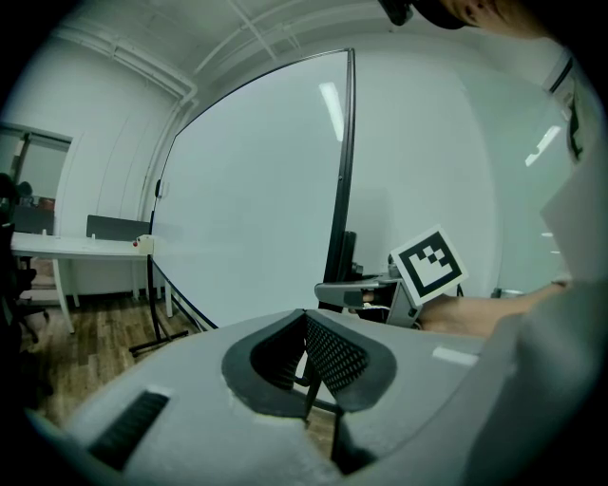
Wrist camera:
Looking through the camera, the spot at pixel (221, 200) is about thirty-seven centimetres away.
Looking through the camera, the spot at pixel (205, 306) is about thirty-seven centimetres away.
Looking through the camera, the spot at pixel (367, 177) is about sixty-three centimetres away.
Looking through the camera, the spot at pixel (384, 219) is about fifty-nine centimetres away.
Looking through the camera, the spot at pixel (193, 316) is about one hundred nineteen centimetres away.
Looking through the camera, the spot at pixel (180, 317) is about one hundred nineteen centimetres away.
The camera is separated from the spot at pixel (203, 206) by forty centimetres.
